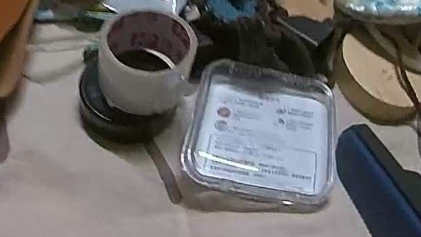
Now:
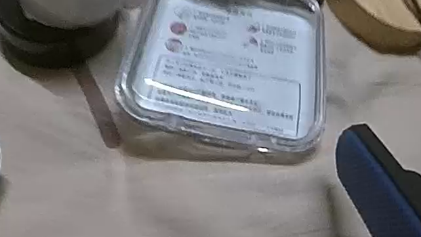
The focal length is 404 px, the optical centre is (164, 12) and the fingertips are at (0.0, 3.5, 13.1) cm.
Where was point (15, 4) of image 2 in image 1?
[99, 95]
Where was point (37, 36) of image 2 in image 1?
[117, 119]
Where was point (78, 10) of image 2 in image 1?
[154, 102]
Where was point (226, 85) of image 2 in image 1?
[261, 156]
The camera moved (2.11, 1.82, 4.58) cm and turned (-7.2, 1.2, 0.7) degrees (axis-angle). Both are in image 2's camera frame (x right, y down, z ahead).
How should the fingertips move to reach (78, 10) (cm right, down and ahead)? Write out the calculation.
Match in image 1: (154, 102)
Lens distortion: small
With the camera's turn undone = (154, 102) rotated by (7.2, -1.2, -0.7) degrees = (147, 50)
Disparity in x = 147 - 78 = 69 px
Pixels from centre = 147 - 164 = -17 px
Depth = (focal length × move right - pixels from centre × move ahead) / disparity = (404 × 2.11 - (-17) × 4.58) / 69 = (852.44 - (-77.86)) / 69 = 930.3 / 69 = 13.5 cm
Right of the camera = (x - centre x) × depth / focal length = (78 - 164) × 13.5 / 404 = -2.9 cm
Down from the camera = (y - centre y) × depth / focal length = (10 - 12) × 13.5 / 404 = -0.1 cm
Offset = (right, down, depth) - fingertips = (-2.9, -0.1, 13.5) - (0.0, 3.5, 13.1) = (-2.9, -3.6, 0.4) cm
Between the fingers? no
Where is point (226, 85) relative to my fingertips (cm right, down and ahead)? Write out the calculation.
Match in image 1: (261, 156)
Lens distortion: too large to triangulate
Estimated depth ≈ 14.1 cm
Right of the camera = (x - centre x) × depth / focal length = (226 - 164) × 14.1 / 404 = 2.2 cm
Down from the camera = (y - centre y) × depth / focal length = (85 - 12) × 14.1 / 404 = 2.5 cm
Offset = (right, down, depth) - fingertips = (2.2, 2.5, 14.1) - (0.0, 3.5, 13.1) = (2.2, -1.0, 1.0) cm
Between the fingers? maybe
